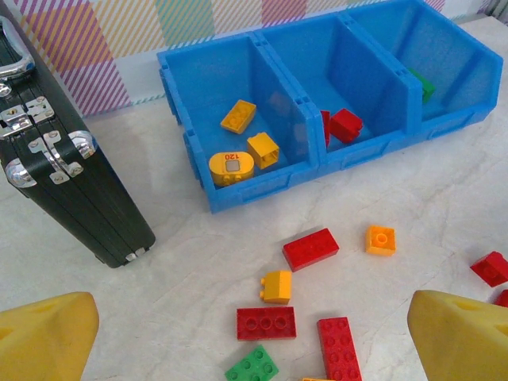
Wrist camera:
Question: Scanning upward from the bottom edge of the image, which of the red lego near 272,321 or the long red plastic building brick near 311,249 do you hit first?
Answer: the red lego

Question: If a scanner read this picture from top to bottom, which of the long red plastic building brick near 311,249 or the red lego near 272,321 would get scanned first?
Answer: the long red plastic building brick

Question: Suppose you stand behind the camera facing the same way. Which shoulder, right or left, is the black case near 55,163 closer to?
Answer: left

